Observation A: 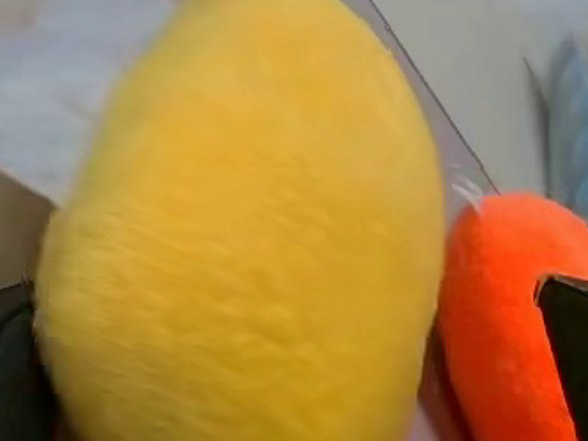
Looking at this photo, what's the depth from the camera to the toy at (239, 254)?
Approx. 8.2 cm
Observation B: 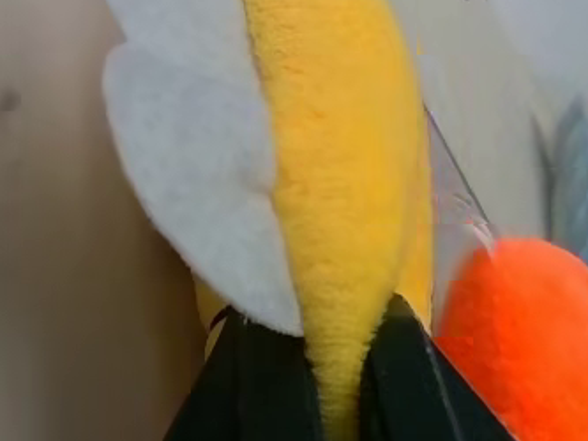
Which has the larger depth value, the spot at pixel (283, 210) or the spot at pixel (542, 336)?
The spot at pixel (542, 336)
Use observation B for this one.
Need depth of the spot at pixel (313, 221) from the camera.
Approx. 7.8 cm
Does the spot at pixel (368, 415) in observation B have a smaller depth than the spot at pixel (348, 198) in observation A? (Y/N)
Y
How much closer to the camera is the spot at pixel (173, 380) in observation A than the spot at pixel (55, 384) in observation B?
2.4 cm
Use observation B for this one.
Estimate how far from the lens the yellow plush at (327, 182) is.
Approx. 8.2 cm
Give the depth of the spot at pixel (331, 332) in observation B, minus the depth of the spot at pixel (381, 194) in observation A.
-2.6 cm
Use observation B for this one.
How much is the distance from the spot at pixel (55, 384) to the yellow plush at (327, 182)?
Approx. 5.3 cm
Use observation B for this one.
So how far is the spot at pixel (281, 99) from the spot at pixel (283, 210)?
Approx. 1.7 cm
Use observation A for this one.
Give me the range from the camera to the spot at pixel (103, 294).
Approx. 7.7 cm
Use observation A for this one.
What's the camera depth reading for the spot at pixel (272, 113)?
Approx. 9.1 cm
